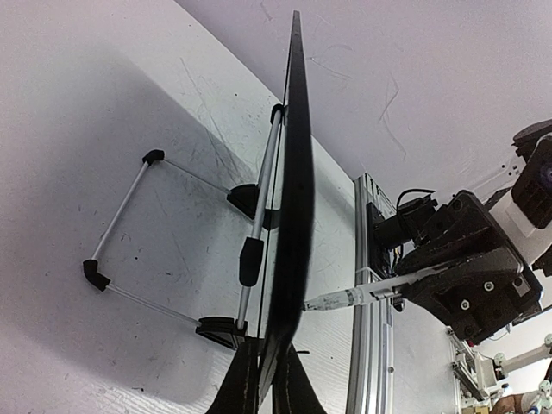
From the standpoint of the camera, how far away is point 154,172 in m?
0.279

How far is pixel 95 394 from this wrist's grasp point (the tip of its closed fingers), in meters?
0.148

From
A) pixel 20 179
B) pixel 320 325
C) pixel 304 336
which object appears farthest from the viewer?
pixel 320 325

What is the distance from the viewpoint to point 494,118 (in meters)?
0.542

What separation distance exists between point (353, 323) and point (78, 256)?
0.371 m

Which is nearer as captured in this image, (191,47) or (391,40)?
(191,47)

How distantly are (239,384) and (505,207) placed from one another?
0.635 ft

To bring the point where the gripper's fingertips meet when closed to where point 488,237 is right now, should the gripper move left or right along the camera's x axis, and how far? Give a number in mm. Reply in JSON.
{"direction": "right", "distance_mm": 142}

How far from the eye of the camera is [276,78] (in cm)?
61.1

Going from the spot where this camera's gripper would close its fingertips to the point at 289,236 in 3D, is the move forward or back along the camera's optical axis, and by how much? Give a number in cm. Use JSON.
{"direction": "back", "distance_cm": 4.3}

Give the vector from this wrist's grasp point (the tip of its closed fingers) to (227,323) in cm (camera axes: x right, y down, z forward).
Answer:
(-3.5, 5.1, 13.7)

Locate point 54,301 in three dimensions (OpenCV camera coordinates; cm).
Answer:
(-14.7, 6.9, 15.7)

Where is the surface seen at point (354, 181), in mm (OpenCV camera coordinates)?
(216, -51, 722)

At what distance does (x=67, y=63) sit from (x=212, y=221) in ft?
0.809

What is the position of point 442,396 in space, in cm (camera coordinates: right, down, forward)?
(40.8, 45.7, 50.2)

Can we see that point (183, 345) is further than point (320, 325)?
No

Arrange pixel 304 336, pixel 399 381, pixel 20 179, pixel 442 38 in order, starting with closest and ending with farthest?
pixel 20 179 → pixel 304 336 → pixel 399 381 → pixel 442 38

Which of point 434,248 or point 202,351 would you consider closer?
point 434,248

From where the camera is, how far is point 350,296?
130 mm

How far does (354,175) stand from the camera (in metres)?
0.719

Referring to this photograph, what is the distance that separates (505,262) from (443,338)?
2.407 feet

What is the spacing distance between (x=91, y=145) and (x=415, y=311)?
0.685 m

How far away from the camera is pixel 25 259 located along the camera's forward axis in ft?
0.503

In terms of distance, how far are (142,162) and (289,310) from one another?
0.265 m

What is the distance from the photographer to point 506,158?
587mm

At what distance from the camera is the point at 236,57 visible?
59.9 cm

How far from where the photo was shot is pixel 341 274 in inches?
17.55
